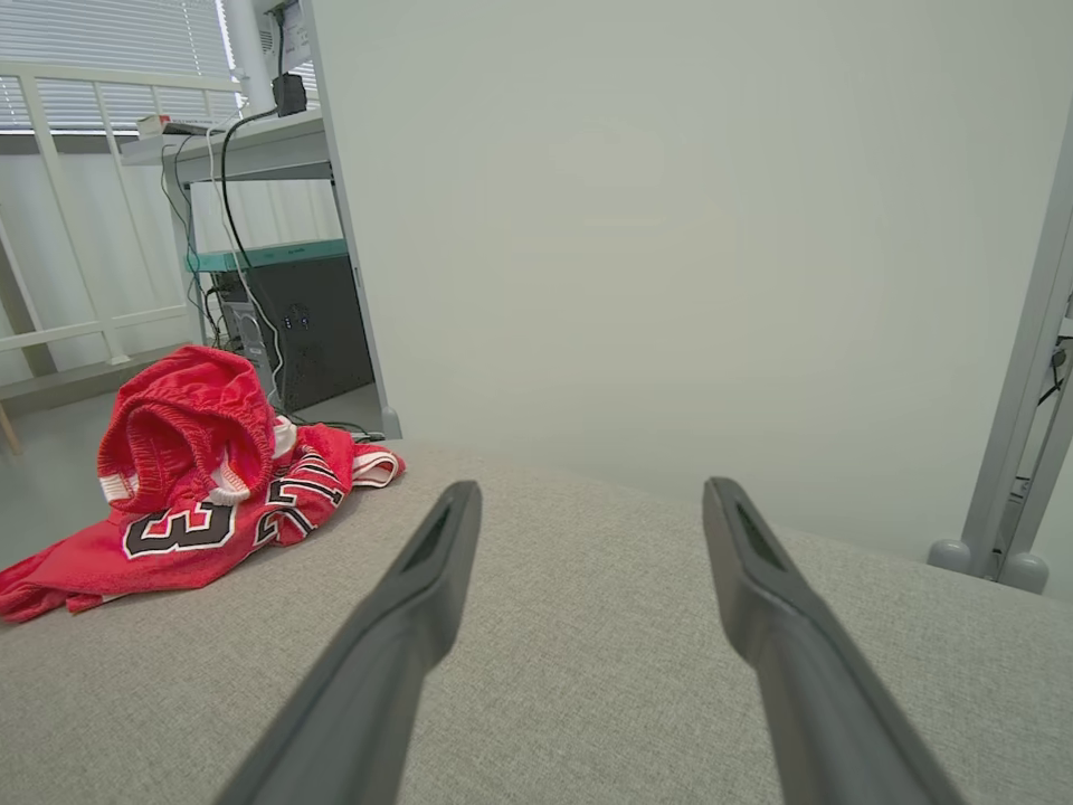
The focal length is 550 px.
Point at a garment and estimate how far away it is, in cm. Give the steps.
Position in the image: (181, 492)
Endpoints: (109, 422), (212, 580)
Size in the image = √((212 - 109)² + (580 - 422)²) = 189 px
Real size ≈ 13.2 cm
Depth = focal length × real size / size in the image = 550 × 13.2 / 189 = 38.4 cm
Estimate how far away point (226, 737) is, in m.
0.257
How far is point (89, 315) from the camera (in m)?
2.149
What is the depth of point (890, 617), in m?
0.313
